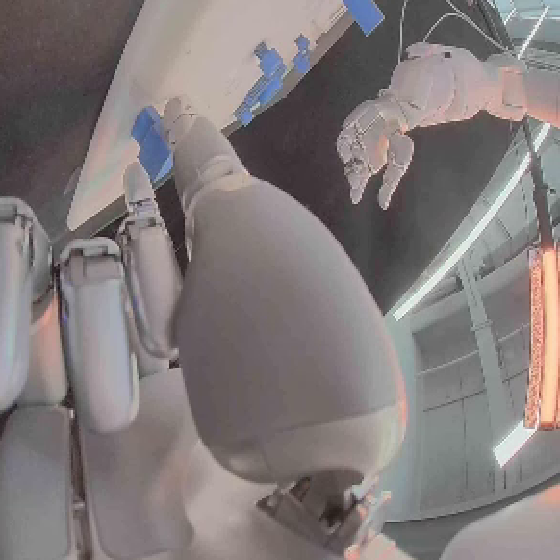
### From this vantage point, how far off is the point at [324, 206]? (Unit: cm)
116.5 cm

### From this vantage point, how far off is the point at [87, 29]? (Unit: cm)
4.3 cm

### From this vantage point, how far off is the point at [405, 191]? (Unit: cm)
117.4 cm

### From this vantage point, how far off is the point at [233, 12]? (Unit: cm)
7.3 cm

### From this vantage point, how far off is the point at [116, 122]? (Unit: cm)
8.7 cm

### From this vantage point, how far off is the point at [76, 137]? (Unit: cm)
7.7 cm

